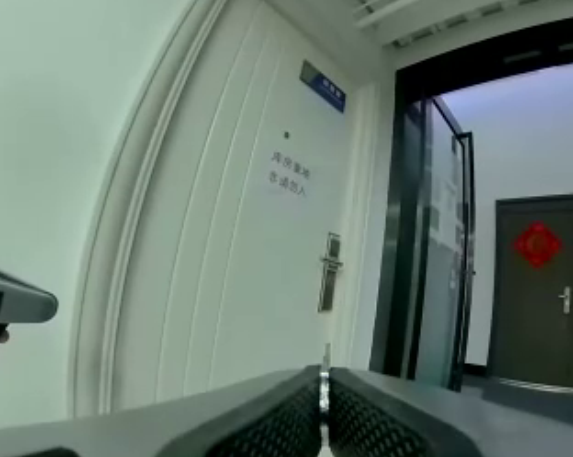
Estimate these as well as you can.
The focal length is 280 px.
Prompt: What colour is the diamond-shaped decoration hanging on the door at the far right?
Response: Red

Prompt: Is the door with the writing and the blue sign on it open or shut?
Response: The door with the writing and the blue sign is shut.

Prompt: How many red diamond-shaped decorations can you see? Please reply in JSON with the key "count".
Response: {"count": 1}

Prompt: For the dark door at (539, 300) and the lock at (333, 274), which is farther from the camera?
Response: dark door

